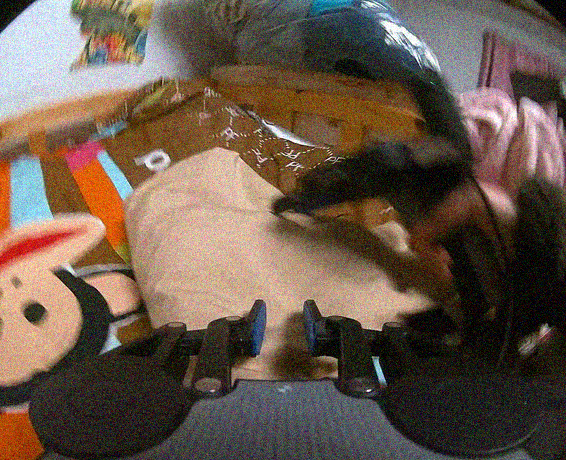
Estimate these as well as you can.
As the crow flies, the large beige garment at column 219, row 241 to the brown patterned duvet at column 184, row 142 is 41 cm.
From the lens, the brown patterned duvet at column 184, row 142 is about 50 cm away.
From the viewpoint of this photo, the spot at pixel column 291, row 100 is 58 cm away.
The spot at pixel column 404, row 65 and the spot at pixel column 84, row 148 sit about 72 cm from each other.
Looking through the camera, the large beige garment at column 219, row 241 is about 20 cm away.
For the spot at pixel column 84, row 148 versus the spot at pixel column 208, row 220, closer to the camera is the spot at pixel column 208, row 220.
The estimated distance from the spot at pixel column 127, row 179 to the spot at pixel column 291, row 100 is 43 cm.
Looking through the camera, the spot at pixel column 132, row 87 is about 57 cm away.
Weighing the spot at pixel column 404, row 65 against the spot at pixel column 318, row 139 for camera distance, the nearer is the spot at pixel column 404, row 65.
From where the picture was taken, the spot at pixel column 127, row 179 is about 40 cm away.
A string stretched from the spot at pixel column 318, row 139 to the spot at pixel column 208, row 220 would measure 48 cm.
